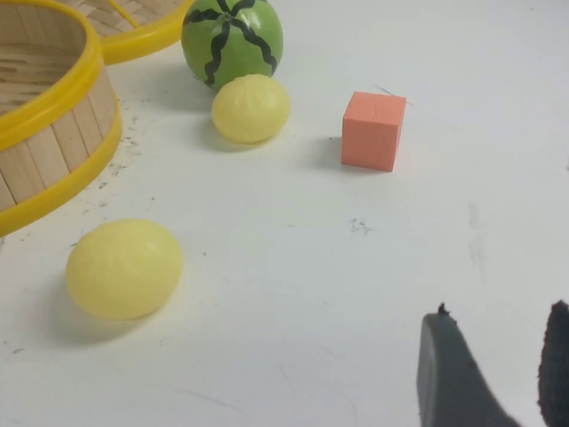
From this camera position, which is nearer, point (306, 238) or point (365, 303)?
point (365, 303)

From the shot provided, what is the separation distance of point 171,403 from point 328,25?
38.3 cm

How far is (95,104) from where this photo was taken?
336mm

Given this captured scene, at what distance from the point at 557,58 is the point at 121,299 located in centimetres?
38.9

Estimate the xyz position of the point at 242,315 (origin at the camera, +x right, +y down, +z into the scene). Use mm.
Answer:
(-21, 51, 266)

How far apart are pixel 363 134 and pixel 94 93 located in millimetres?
167

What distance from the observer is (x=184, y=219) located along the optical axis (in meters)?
0.319

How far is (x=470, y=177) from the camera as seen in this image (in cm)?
33.6

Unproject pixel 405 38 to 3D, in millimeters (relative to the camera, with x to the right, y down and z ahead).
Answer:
(107, -154, 477)

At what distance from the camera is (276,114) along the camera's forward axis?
358 millimetres

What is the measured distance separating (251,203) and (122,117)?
0.143 m

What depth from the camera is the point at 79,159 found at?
0.333 m

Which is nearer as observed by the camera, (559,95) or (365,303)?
(365,303)

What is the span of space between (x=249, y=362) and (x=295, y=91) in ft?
0.791

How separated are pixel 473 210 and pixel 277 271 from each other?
12.2cm

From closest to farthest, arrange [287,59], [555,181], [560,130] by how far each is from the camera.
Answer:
[555,181] → [560,130] → [287,59]

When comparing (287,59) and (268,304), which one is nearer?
(268,304)

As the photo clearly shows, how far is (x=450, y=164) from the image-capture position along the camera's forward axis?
346mm

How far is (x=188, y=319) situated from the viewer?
26.6 cm

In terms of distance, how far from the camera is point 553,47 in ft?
1.485

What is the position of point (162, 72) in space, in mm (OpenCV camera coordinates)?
(-101, -118, 452)

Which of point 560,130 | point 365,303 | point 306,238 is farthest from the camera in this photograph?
point 560,130

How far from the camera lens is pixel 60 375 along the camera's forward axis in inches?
9.74
